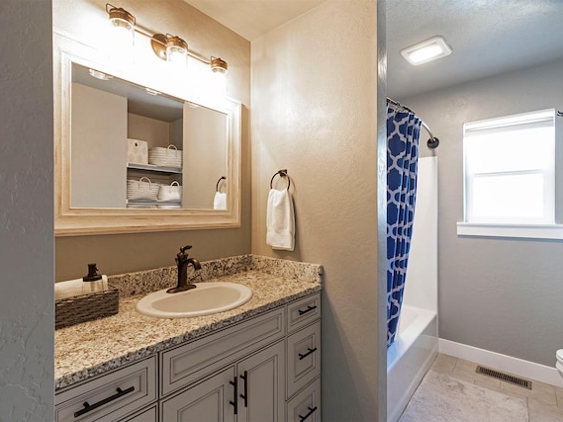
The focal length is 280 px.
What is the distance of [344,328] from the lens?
1.51m

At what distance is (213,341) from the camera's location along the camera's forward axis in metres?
1.03

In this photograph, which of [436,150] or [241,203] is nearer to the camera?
[241,203]

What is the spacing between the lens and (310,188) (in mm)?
1634

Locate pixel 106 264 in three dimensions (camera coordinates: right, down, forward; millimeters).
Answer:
(-787, 240, 1268)

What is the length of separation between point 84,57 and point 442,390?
9.72 feet

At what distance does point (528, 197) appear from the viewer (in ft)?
7.71

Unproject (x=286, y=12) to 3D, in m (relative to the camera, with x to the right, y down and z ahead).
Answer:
(0.03, -1.16, 1.65)

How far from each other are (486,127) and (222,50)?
2.30 metres

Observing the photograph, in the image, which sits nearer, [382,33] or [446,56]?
[382,33]

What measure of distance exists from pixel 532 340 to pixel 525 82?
206 centimetres

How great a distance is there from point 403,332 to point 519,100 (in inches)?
82.6

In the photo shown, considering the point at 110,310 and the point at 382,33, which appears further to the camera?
the point at 382,33

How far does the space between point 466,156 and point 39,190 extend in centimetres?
301

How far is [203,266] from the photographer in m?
1.63

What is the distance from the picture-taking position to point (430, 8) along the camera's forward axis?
5.35 feet

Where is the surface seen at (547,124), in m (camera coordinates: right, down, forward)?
(2.13, -0.70, 2.26)

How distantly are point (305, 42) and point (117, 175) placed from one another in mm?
1270

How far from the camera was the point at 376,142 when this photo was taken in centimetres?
139

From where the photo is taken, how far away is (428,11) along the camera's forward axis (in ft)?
5.42

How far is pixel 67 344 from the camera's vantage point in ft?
2.81

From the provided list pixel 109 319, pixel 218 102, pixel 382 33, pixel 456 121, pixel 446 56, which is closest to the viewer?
pixel 109 319

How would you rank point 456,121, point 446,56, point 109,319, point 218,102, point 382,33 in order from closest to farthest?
point 109,319 < point 382,33 < point 218,102 < point 446,56 < point 456,121
